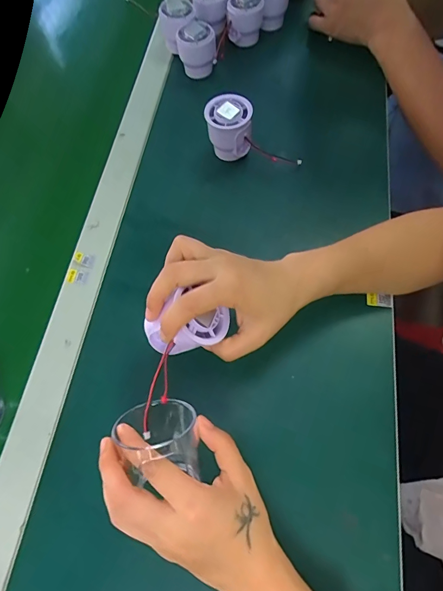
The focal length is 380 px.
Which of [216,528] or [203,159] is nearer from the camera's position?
[216,528]

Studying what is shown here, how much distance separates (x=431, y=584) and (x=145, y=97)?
654 millimetres

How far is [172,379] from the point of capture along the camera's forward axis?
1.108ft

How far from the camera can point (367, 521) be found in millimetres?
311

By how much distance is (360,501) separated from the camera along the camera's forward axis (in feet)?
1.05

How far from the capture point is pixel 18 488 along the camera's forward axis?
322 millimetres

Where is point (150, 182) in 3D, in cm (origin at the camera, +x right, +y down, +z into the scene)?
(-8.5, -13.4, 45.4)

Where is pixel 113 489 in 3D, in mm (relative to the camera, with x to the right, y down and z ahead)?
(-67, 120, 236)

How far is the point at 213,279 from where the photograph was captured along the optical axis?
277 mm

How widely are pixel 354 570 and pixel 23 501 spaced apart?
0.886ft

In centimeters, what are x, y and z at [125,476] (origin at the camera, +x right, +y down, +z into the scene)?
(-6.1, 11.4, 24.2)

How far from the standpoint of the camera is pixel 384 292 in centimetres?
37.0

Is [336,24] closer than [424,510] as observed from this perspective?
No

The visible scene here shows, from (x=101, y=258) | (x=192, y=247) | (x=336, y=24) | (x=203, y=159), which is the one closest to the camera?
(x=192, y=247)

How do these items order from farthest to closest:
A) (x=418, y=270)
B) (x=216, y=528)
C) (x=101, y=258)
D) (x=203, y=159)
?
1. (x=203, y=159)
2. (x=101, y=258)
3. (x=418, y=270)
4. (x=216, y=528)

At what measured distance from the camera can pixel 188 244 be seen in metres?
0.29

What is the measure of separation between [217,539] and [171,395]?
0.416 feet

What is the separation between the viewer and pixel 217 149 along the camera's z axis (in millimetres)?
452

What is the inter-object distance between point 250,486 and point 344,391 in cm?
14.4

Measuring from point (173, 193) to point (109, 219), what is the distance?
8.0 centimetres

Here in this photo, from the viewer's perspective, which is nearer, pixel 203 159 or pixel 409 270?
pixel 409 270

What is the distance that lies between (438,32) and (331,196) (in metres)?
0.36

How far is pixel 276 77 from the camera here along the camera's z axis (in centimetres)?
56.9
